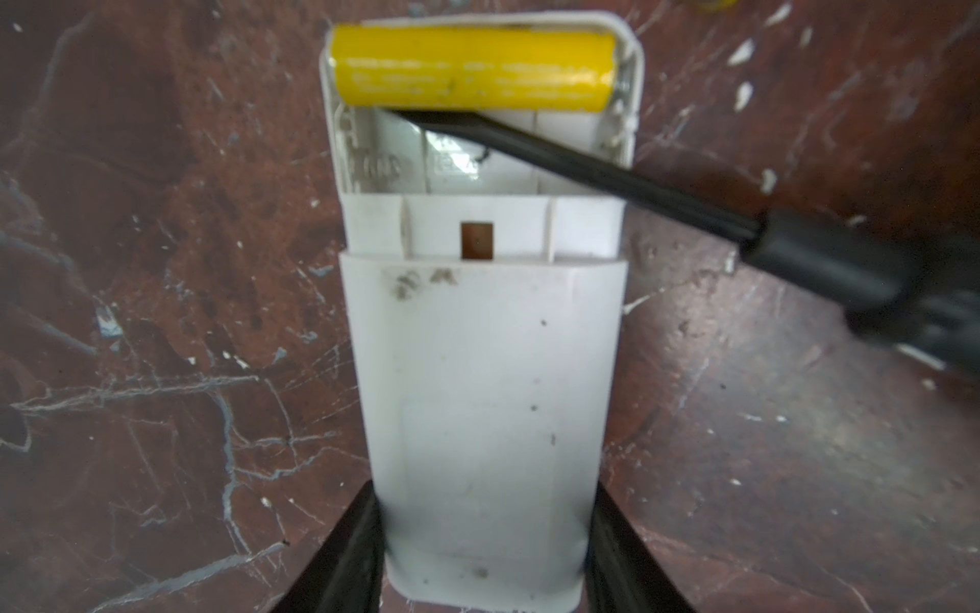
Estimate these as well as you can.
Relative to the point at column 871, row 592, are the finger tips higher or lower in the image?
higher
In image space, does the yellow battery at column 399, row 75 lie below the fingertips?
no
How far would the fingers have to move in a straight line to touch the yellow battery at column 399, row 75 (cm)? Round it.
9 centimetres
